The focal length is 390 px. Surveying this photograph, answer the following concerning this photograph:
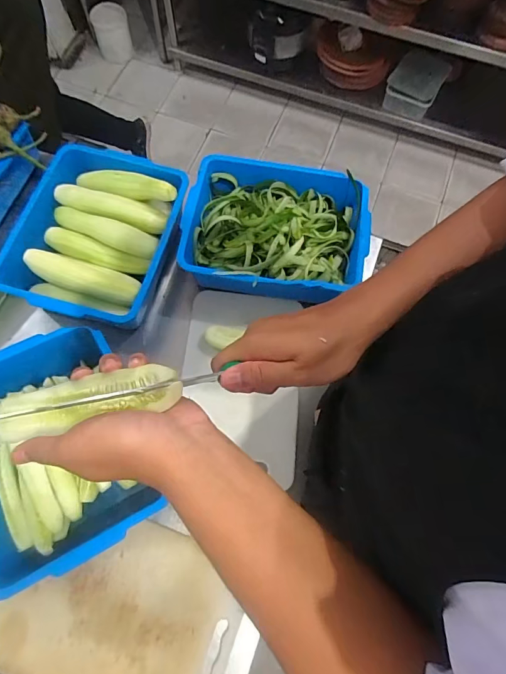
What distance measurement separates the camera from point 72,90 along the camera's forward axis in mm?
1957

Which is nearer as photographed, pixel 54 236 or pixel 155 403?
pixel 155 403

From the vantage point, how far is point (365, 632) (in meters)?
0.258

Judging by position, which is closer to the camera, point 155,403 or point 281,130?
point 155,403

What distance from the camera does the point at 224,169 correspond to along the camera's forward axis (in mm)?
701

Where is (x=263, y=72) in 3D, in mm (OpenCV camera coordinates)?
(54, -1299, 1928)

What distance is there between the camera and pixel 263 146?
2042 mm

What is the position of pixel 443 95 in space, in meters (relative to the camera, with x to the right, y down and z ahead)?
(0.913, -1.156, 1.887)

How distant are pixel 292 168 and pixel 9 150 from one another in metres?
0.486

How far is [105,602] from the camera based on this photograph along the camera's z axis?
52.8cm

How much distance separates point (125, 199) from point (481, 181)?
1.862 metres

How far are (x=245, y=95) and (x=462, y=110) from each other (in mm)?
1066

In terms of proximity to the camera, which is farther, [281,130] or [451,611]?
[281,130]

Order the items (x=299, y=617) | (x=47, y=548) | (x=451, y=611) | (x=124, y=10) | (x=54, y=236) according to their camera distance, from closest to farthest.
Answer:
(x=451, y=611), (x=299, y=617), (x=47, y=548), (x=54, y=236), (x=124, y=10)

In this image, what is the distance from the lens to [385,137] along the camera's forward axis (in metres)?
1.987

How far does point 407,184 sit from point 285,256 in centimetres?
158.7

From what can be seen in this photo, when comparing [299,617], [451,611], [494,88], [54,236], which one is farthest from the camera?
[494,88]

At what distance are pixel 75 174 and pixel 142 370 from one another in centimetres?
54.3

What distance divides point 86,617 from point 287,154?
6.775 ft

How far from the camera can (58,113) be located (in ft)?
4.515

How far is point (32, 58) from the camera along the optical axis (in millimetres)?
1113

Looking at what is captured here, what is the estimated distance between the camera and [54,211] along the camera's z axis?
2.155 feet

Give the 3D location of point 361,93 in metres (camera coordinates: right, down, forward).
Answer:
(0.532, -1.194, 1.931)
